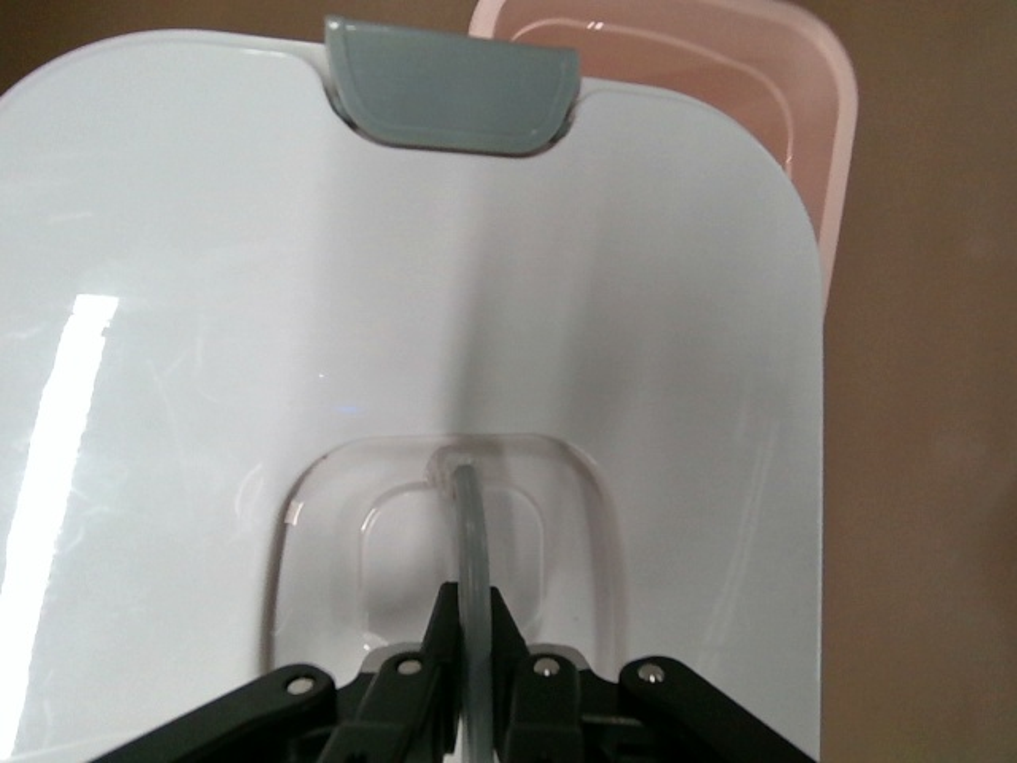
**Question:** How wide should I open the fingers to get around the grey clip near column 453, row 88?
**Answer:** Probably around 0.030 metres.

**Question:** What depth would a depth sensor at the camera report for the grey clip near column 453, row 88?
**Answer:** Close to 0.164 metres.

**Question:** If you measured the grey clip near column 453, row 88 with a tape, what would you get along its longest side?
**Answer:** Somewhere around 0.066 metres.

